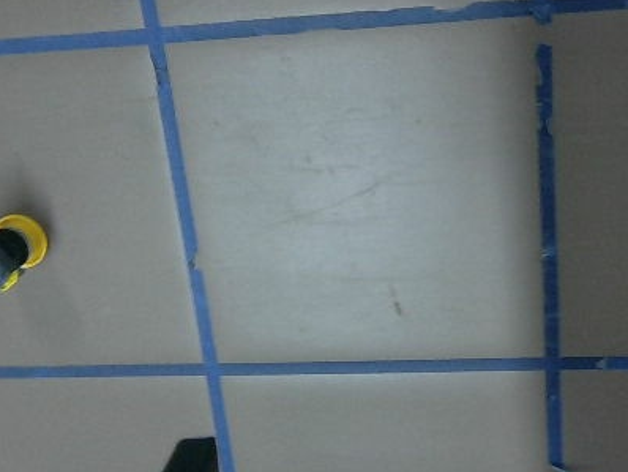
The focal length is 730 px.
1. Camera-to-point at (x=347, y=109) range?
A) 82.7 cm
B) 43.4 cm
B
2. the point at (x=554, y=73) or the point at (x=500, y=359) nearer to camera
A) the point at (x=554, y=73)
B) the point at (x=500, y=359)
A
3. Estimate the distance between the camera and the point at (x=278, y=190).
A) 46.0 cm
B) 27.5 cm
A
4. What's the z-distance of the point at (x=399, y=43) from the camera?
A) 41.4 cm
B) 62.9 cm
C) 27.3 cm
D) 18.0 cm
A
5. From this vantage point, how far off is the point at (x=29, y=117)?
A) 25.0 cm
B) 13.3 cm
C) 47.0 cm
C
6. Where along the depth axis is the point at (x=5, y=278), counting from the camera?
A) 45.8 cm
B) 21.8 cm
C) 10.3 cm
A
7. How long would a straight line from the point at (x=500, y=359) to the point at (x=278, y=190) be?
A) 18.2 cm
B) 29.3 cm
A
